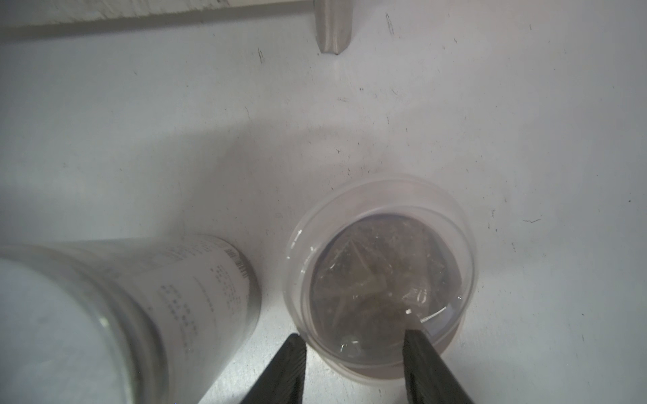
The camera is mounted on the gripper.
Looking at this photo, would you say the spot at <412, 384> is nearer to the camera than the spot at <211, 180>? Yes
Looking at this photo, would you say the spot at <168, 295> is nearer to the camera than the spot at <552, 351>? Yes
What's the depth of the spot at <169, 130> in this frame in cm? 15.5
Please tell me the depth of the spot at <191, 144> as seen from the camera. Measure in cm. 15.6
